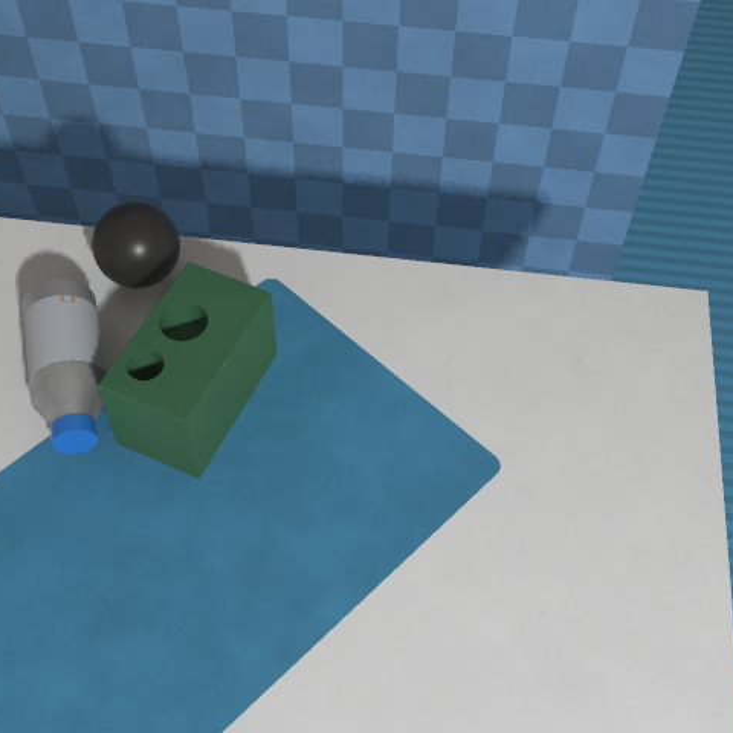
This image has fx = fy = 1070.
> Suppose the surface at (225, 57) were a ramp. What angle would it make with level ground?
90 deg
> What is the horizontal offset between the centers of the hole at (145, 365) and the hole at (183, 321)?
43 millimeters
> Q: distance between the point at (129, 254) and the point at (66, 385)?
119 millimeters
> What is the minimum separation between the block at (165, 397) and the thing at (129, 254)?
38 millimeters
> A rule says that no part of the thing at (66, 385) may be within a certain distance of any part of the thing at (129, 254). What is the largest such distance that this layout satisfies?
20 millimeters
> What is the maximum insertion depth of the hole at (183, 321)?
24 millimeters
